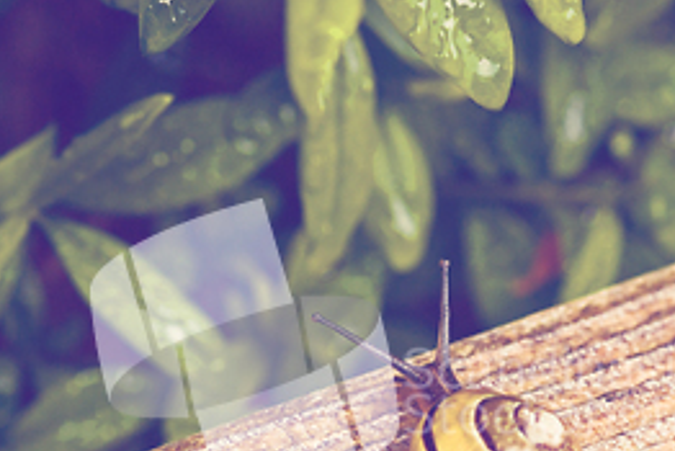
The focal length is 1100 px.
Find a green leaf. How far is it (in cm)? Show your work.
Location: (338, 161)
Edge pixels: (320, 274), (359, 39)
Apparent span = √((359 - 320)² + (274 - 39)²) = 238 px
Actual span ≈ 2.9 cm
Distance from the camera = focal length · actual span / apparent span = 1100 · 2.9 / 238 = 13.4 cm
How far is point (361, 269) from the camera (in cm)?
15.5
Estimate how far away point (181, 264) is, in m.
0.145
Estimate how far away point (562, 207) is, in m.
0.168
